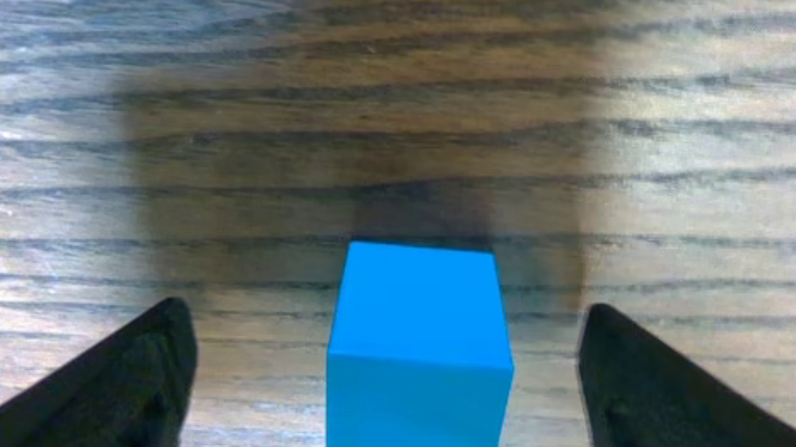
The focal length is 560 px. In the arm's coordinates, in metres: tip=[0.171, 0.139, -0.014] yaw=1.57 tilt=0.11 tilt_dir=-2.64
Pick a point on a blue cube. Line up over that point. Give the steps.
Blue cube: pixel (419, 307)
Going straight down, the gripper lands at: (385, 332)
Error right in the image ~ 0.006 m
Error up in the image ~ 0.014 m
Image right, in the arm's axes = (cos(yaw), sin(yaw)) = (cos(1.57), sin(1.57)) = (0.001, 1.000)
Image up, in the arm's axes = (-sin(yaw), cos(yaw)) = (-1.000, 0.001)
Move = error right * image right + error up * image up = 0.006 * (0.001, 1.000) + 0.014 * (-1.000, 0.001) = (-0.014, 0.006) m
Goal = tip + move = (0.171, 0.139) + (-0.014, 0.006) = (0.157, 0.145) m
Length of the move = sqrt((-0.014)**2 + 0.006**2) = 0.015 m
Lined up already (within 0.02 m)? 0.015 < 0.02, so yes
